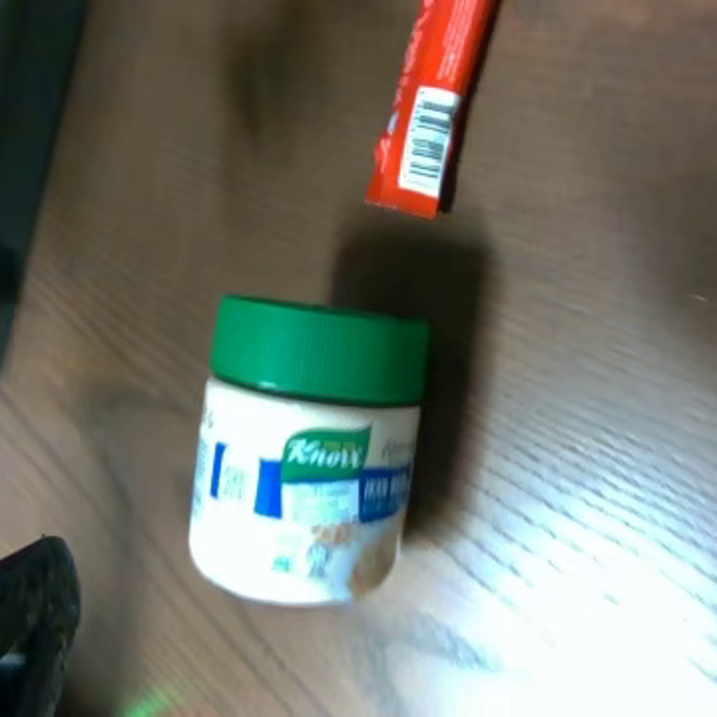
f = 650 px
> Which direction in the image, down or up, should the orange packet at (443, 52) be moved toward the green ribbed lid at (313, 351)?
Down.
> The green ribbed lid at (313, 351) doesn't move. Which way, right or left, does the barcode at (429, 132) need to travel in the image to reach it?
Left.
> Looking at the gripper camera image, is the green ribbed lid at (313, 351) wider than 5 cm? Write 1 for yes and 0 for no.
0
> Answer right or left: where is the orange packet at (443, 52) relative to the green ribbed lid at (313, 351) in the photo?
Right.
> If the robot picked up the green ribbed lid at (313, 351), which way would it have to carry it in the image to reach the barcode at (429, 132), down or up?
Up.
